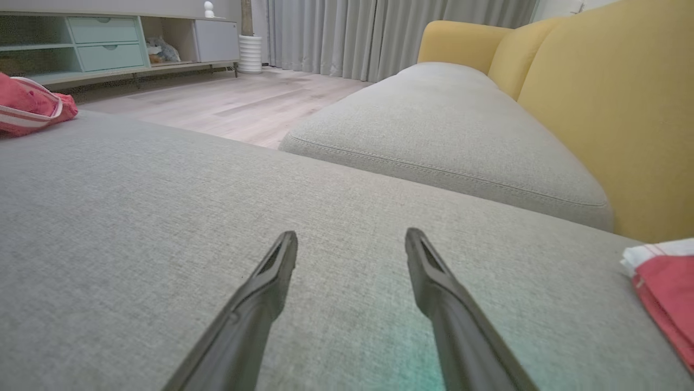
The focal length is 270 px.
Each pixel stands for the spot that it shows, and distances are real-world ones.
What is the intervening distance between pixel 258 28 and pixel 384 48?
1564 millimetres

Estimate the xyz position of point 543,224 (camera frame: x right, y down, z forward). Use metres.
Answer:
(0.153, 0.005, 0.207)

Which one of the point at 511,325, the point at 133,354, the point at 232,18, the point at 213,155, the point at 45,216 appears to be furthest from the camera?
the point at 232,18

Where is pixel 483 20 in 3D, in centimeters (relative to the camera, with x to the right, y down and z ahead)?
(140.1, -202.8, 269.6)

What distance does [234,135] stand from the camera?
54.07 inches

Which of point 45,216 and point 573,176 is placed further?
point 573,176

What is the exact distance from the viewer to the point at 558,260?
16.6cm

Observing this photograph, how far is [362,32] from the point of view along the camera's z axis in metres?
3.086

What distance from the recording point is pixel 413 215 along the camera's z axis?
0.633 ft

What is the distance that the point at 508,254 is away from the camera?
0.165 metres

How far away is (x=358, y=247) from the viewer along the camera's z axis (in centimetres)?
15.2

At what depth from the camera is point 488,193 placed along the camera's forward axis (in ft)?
1.270

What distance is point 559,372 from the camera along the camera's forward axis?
0.103 m

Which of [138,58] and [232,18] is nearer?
[138,58]

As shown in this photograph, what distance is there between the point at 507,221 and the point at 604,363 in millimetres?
113

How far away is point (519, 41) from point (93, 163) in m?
1.839

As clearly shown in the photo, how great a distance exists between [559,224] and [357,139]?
1.004ft
